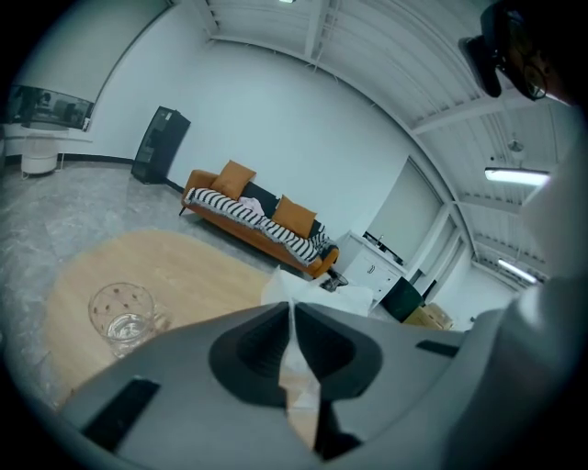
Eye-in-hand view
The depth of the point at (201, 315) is 23 cm.
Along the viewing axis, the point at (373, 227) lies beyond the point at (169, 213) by 101 cm.
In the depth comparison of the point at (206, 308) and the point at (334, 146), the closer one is the point at (206, 308).
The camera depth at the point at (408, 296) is 185 cm.
